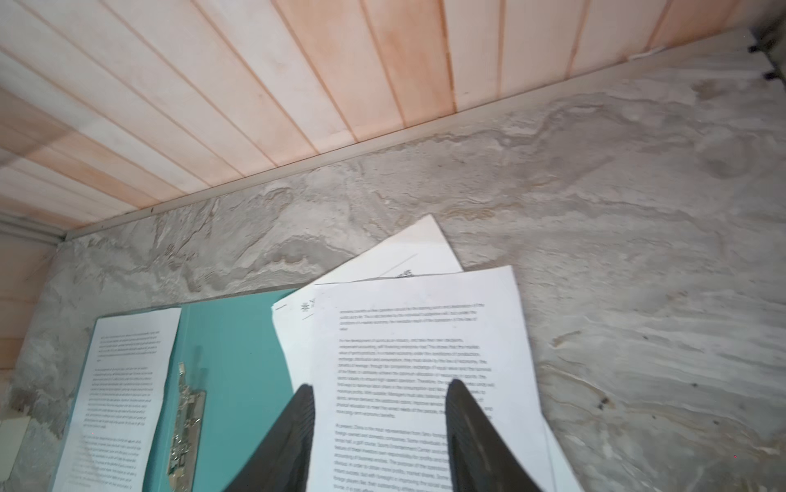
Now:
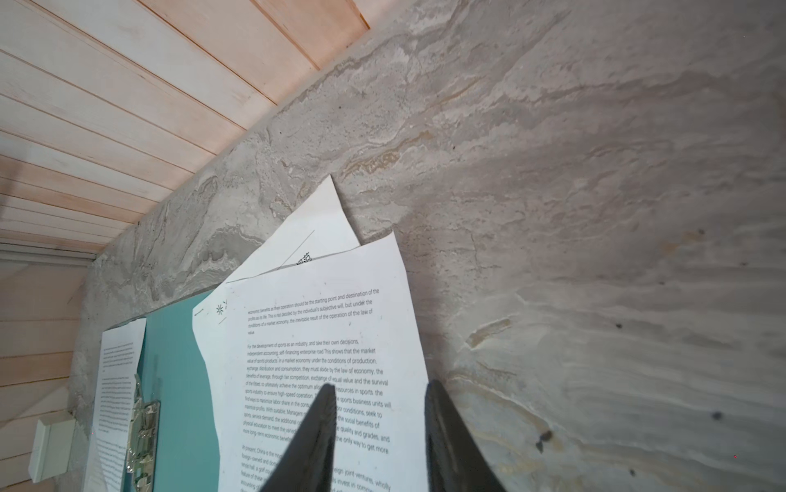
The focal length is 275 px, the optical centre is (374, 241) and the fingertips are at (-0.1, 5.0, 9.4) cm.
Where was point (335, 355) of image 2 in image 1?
[440, 350]
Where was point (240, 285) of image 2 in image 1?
[331, 288]
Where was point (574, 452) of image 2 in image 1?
[621, 408]
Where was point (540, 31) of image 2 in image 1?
[598, 163]
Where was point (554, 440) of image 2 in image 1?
[609, 403]
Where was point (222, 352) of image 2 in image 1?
[307, 344]
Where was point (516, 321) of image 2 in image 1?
[584, 332]
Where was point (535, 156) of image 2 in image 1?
[595, 235]
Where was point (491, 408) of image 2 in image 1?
[568, 385]
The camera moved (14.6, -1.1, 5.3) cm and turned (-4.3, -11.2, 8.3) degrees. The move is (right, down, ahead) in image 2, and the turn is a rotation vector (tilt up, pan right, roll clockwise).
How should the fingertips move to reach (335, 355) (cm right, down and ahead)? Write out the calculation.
Match in image 1: (440, 350)
Lens distortion: small
Without the rotation = (440, 350) rotated by (4.3, 11.2, -8.3) degrees = (512, 319)
Parallax in x = 512 − 335 = 177 px
Pixels from centre = 512 − 374 = 138 px
Depth = (focal length × move right − pixels from centre × move ahead) / parallax = (275 × 14.6 − 138 × 5.3) / 177 = (4015 − 731.4) / 177 = 3283.6 / 177 = 18.6 cm
Right of the camera ≈ -2.6 cm
Down from the camera ≈ 7.2 cm
Offset = (right, down, depth) − fingertips = (-2.6, 7.2, 18.6) − (-0.1, 5.0, 9.4) = (-2.5, 2.2, 9.2) cm
Is that point where the fingertips would close? no
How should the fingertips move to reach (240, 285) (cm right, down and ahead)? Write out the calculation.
Match in image 1: (331, 288)
Lens distortion: small
Without the rotation = (331, 288) rotated by (4.3, 11.2, -8.3) degrees = (391, 268)
Parallax in x = 391 − 240 = 151 px
Pixels from centre = 391 − 374 = 17 px
Depth = (focal length × move right − pixels from centre × move ahead) / parallax = (275 × 14.6 − 17 × 5.3) / 151 = (4015 − 90.1) / 151 = 3924.9 / 151 = 26.0 cm
Right of the camera ≈ -12.6 cm
Down from the camera ≈ 3.9 cm
Offset = (right, down, depth) − fingertips = (-12.6, 3.9, 26.0) − (-0.1, 5.0, 9.4) = (-12.5, -1.1, 16.6) cm
Is that point where the fingertips would close? no
